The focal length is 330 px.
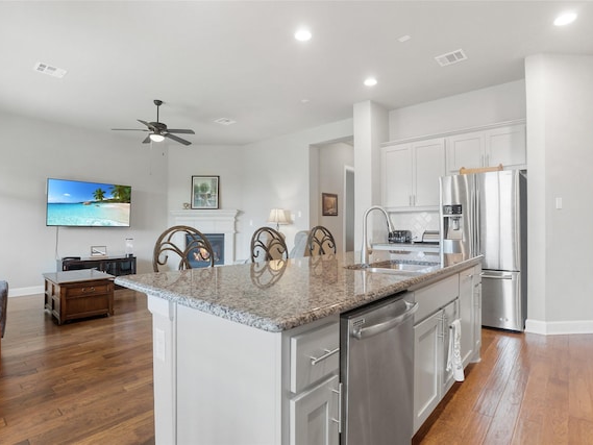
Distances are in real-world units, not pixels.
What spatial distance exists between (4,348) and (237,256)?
440cm

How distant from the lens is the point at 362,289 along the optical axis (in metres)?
1.19

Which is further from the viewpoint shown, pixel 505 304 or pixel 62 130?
pixel 62 130

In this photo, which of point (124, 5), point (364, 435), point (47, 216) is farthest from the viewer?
point (47, 216)

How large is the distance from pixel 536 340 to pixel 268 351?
3331 mm

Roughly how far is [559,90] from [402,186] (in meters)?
1.97

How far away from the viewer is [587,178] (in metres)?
3.25

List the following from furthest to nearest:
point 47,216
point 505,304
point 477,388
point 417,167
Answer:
point 47,216
point 417,167
point 505,304
point 477,388

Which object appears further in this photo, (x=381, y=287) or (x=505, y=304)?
(x=505, y=304)

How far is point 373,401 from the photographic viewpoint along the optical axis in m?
1.14

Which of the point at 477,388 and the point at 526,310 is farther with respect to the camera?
the point at 526,310

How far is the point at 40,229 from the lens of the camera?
216 inches

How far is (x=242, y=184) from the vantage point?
7297 millimetres

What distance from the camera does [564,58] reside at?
3.34 meters

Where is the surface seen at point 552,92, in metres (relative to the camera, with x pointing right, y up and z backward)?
(2.63, 1.34, -3.33)

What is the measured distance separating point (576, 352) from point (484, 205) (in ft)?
5.03

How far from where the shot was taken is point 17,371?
2.48 m

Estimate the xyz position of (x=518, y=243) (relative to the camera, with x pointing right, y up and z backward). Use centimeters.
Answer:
(229, -22, -335)

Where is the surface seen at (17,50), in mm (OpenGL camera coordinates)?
(-2752, 1696, -3310)

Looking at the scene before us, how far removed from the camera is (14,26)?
2.92 metres

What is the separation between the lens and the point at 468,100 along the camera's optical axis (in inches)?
172

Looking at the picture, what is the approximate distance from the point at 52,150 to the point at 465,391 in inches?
263

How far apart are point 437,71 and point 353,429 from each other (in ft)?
12.7
